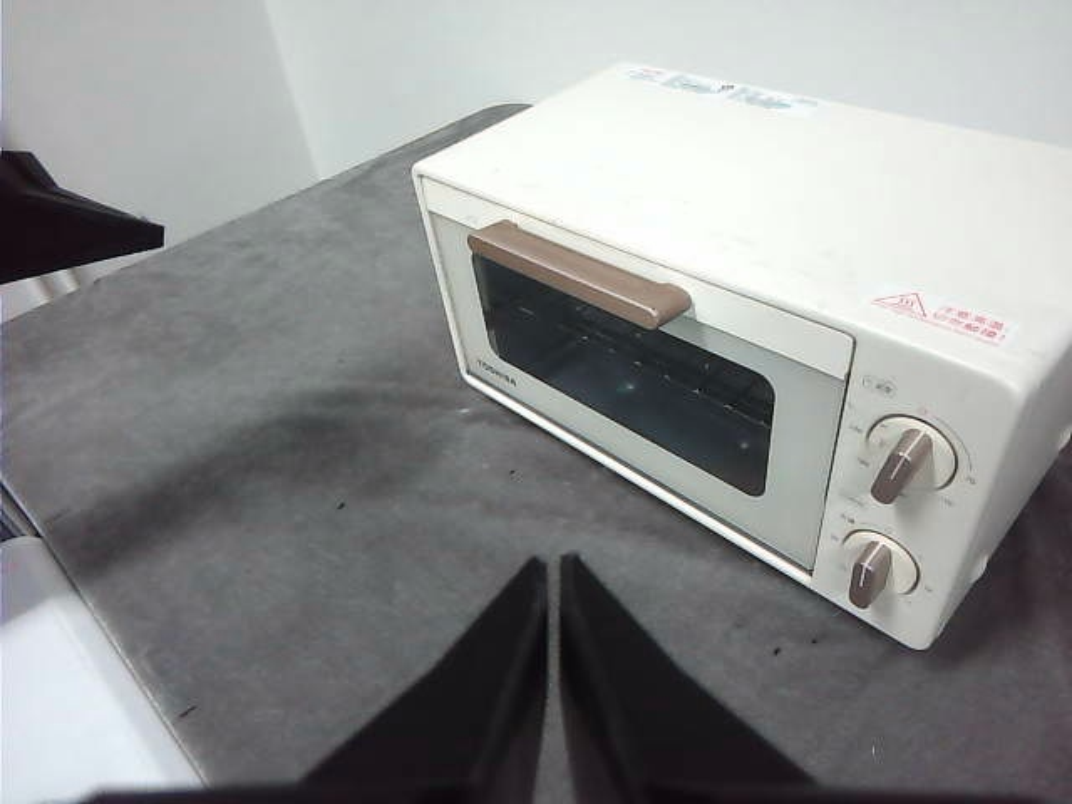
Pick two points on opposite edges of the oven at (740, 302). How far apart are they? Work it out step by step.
Real size ≈ 26.4 cm
Endpoints: (634, 481), (857, 109)
Size in the image = √((857 − 634)² + (481 − 109)²) = 434 px
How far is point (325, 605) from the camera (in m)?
0.473
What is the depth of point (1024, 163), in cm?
38.8
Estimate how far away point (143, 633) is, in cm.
47.1
